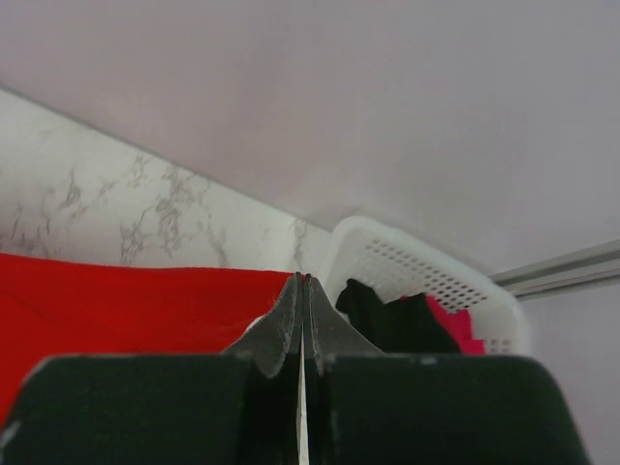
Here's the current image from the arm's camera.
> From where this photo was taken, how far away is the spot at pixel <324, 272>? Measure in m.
0.367
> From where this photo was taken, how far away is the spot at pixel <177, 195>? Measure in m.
0.449
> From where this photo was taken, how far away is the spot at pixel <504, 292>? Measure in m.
0.445
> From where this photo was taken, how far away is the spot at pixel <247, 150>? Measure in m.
0.396
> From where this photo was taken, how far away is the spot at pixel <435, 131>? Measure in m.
0.300
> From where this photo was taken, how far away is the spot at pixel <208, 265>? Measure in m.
0.436
